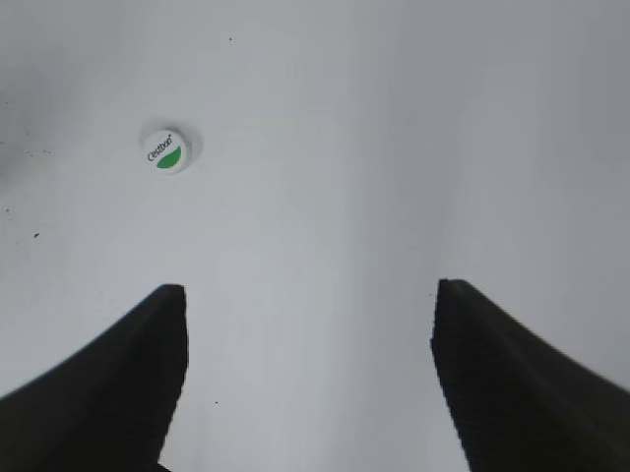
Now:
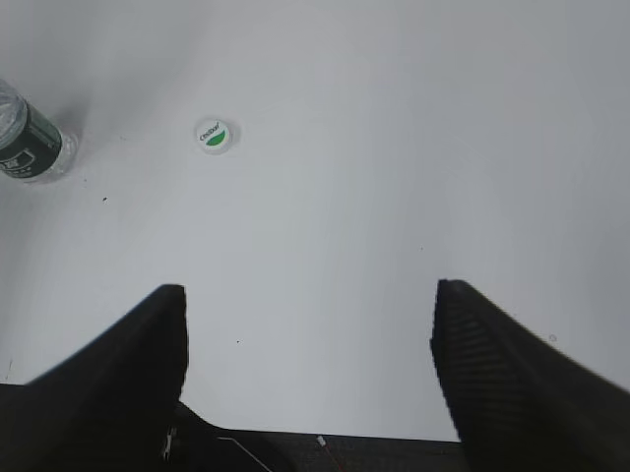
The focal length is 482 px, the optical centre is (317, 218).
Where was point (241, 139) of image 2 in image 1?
[203, 151]
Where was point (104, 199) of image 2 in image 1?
[35, 235]
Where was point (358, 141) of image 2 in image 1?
[357, 154]
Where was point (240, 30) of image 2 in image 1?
out of view
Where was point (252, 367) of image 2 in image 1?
[234, 427]
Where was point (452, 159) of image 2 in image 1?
[476, 180]
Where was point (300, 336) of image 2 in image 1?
[286, 395]
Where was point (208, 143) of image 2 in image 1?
[159, 164]
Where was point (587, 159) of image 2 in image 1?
out of view
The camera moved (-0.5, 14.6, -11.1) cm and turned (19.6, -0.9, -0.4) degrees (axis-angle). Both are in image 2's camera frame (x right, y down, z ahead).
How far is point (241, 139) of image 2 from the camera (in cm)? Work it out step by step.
Match in image 1: (203, 151)
Lens distortion: small
With the camera's turn undone = (203, 151) rotated by (-19.6, 0.9, 0.4) degrees = (210, 317)
Shift in y = 317 − 139 = 178 px
Pixels from centre = 317 − 218 = 99 px
Depth = (focal length × move down − pixels from centre × move ahead) ÷ shift = (482 × 14.6 − 99 × (-11.1)) ÷ 178 = (7037.2 − (-1098.9)) ÷ 178 = 8136.1 ÷ 178 = 45.7 cm
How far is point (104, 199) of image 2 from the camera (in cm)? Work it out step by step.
Match in image 1: (35, 235)
Lens distortion: small
With the camera's turn undone = (35, 235) rotated by (-19.6, 0.9, 0.4) degrees = (24, 406)
Shift in y = 406 − 199 = 207 px
Pixels from centre = 406 − 218 = 188 px
Depth = (focal length × move down − pixels from centre × move ahead) ÷ shift = (482 × 14.6 − 188 × (-11.1)) ÷ 207 = (7037.2 − (-2086.8)) ÷ 207 = 9124 ÷ 207 = 44.1 cm
